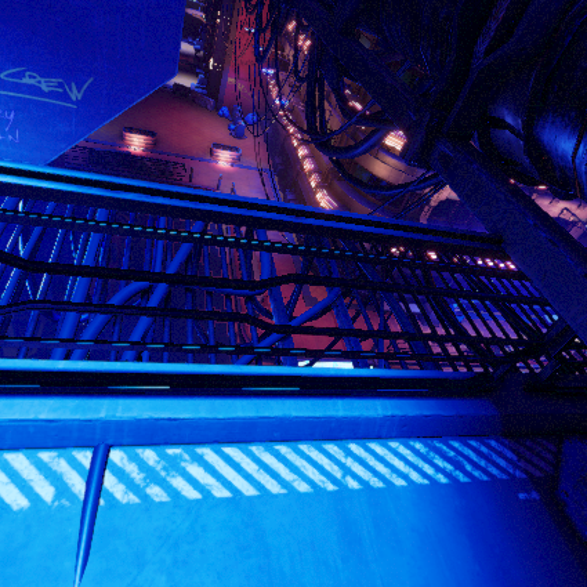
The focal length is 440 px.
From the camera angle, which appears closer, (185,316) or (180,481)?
(185,316)

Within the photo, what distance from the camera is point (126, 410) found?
2.35 m

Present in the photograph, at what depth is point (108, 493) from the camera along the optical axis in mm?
2179

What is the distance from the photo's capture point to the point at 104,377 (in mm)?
2349

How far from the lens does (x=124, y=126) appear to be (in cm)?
3193

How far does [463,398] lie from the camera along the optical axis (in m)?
3.13

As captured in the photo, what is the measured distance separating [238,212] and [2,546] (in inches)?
68.0

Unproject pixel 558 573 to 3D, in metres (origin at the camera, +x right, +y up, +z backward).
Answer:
(1.47, -1.55, -2.56)

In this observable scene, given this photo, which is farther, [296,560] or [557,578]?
[557,578]

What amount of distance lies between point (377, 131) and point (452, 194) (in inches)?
646

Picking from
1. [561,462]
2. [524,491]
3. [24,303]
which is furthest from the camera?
[561,462]

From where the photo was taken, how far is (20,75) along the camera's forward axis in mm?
11178

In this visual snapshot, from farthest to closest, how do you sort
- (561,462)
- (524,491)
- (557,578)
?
(561,462) → (524,491) → (557,578)

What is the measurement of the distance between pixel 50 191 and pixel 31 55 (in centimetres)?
1246

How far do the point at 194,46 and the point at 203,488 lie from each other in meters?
59.1

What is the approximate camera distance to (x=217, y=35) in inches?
1442

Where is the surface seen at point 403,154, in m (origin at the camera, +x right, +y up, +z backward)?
(0.75, 0.95, -2.95)

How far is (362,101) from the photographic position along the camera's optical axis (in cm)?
2012

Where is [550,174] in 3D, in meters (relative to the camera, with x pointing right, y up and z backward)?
(1.64, 0.76, -2.79)

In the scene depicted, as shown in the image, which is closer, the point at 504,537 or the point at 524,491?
the point at 504,537

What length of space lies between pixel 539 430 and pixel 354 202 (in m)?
19.3

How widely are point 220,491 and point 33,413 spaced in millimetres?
1007

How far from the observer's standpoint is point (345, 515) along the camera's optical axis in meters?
2.44
